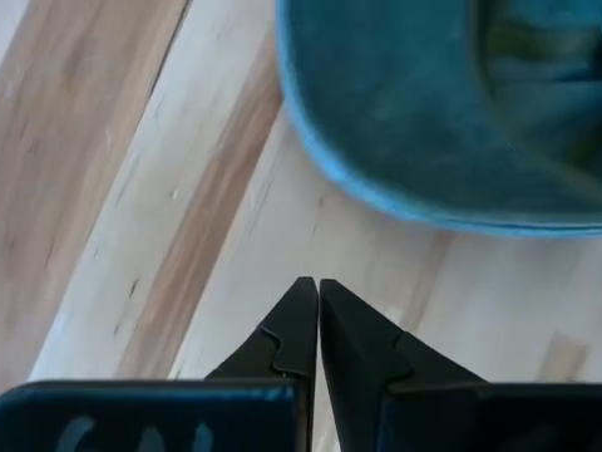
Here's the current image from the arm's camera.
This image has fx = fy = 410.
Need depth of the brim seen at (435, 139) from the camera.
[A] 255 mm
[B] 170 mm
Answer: [B]
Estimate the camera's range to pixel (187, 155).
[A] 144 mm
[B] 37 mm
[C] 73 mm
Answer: [A]
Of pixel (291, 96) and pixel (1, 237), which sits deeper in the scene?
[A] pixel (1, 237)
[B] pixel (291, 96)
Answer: [B]
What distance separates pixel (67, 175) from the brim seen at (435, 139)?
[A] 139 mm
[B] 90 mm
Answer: [A]
